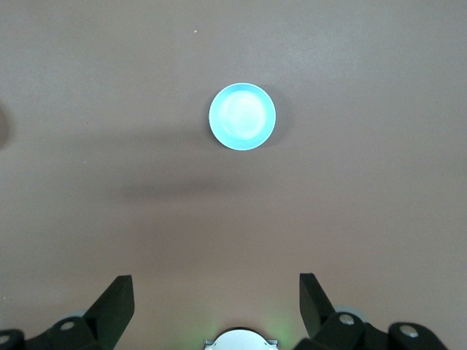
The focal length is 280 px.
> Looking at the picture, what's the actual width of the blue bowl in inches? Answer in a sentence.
In reality, the blue bowl is 4.8 inches wide.
